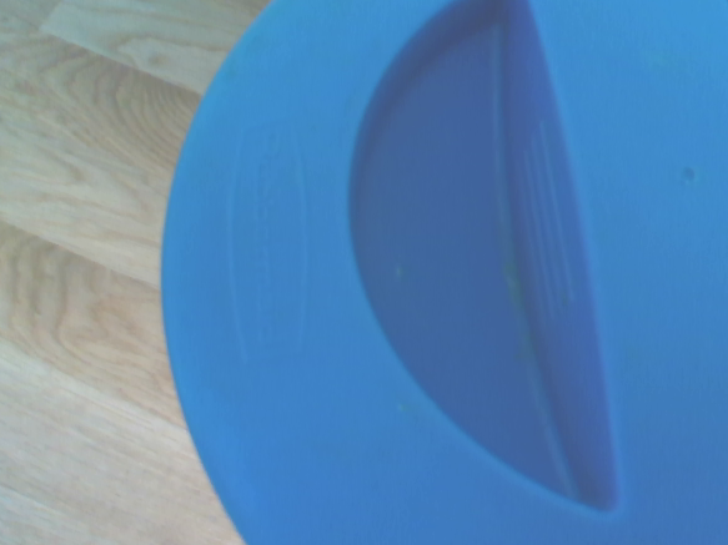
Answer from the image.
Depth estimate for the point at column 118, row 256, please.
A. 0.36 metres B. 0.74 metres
A. 0.36 metres
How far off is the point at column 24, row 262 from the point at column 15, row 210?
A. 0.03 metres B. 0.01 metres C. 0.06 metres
A. 0.03 metres
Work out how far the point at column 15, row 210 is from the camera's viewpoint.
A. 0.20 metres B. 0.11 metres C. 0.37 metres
C. 0.37 metres
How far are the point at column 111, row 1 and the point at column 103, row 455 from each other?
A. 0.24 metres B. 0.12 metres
A. 0.24 metres
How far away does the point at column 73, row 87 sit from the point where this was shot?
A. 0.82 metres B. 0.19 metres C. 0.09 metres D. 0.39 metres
D. 0.39 metres
